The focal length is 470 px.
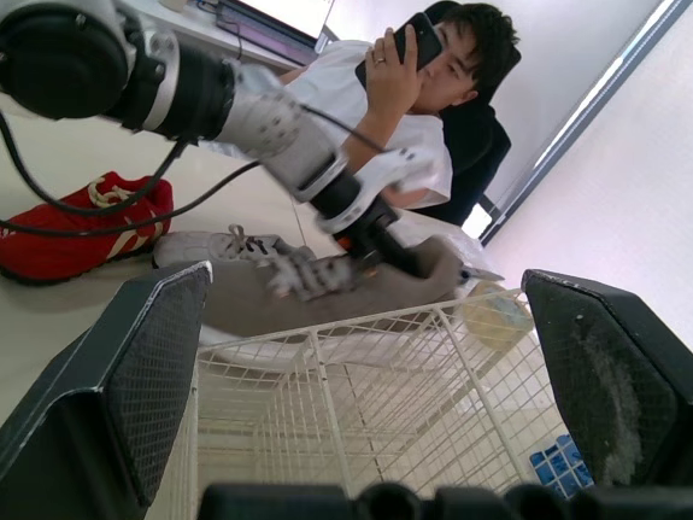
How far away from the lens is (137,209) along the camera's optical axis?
41.1 centimetres

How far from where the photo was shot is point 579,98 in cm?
101.1

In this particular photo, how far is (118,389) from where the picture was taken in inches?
2.42

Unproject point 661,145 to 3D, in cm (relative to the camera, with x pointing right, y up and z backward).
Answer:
(59.1, 21.5, -88.8)

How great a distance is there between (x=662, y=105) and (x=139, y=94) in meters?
0.972

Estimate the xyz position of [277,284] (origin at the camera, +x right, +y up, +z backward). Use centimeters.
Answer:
(-5.4, -1.8, -37.0)

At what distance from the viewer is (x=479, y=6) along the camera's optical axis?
968 mm

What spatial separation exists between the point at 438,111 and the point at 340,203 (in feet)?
2.474

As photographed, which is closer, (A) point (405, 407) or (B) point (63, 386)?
(B) point (63, 386)

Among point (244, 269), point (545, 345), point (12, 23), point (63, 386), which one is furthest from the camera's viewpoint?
point (244, 269)

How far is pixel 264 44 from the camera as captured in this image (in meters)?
1.165

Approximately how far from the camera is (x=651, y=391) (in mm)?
64

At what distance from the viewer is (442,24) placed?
3.218ft

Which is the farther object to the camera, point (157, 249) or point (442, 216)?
point (442, 216)

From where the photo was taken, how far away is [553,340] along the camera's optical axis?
0.299ft

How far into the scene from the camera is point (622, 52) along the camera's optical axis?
37.55 inches

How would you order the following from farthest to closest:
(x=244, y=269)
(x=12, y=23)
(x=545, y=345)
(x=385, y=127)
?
(x=385, y=127) → (x=244, y=269) → (x=12, y=23) → (x=545, y=345)

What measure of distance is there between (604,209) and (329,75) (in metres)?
0.629

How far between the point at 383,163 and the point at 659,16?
856 millimetres

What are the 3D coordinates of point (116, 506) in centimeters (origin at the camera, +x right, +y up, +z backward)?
(-3.4, -3.6, -6.7)

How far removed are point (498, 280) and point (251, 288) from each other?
1.884ft

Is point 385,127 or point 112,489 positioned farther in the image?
point 385,127

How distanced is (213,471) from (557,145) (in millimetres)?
980
